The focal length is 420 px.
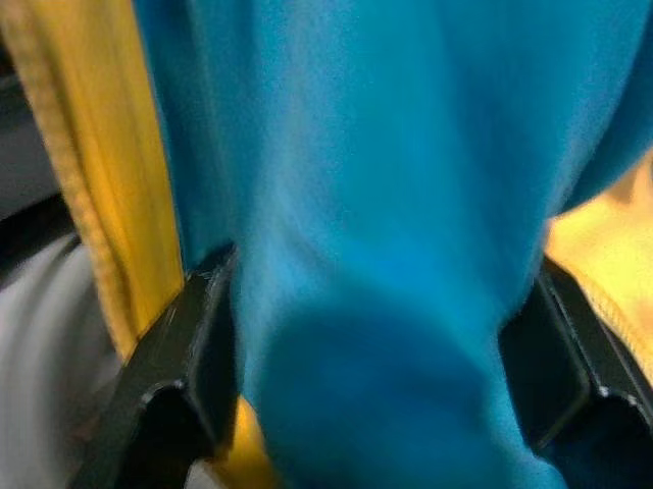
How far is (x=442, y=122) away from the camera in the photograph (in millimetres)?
65

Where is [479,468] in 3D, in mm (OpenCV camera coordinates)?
(33, 50, 90)

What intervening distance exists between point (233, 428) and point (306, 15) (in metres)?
0.074

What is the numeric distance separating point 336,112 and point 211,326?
43 millimetres

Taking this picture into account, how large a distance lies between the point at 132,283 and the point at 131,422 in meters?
0.044

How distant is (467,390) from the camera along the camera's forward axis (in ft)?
0.277

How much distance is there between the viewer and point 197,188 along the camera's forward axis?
3.67 inches

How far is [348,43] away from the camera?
0.060m

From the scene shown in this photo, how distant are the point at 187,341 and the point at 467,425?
0.060m

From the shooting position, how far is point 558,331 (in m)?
0.073

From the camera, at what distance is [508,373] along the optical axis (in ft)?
0.277

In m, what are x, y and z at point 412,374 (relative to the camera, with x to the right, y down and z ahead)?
(0.016, 0.026, 0.081)

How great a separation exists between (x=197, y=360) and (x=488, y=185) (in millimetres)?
56

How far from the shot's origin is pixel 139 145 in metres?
0.087

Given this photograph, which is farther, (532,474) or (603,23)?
(532,474)

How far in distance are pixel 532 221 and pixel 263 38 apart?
5.4cm

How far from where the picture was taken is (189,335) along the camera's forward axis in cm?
7.2

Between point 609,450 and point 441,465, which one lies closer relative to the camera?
point 609,450

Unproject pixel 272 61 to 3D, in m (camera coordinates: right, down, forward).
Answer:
(-0.009, -0.029, 0.066)

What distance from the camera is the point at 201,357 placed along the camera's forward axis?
0.231ft

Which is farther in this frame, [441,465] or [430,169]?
[441,465]
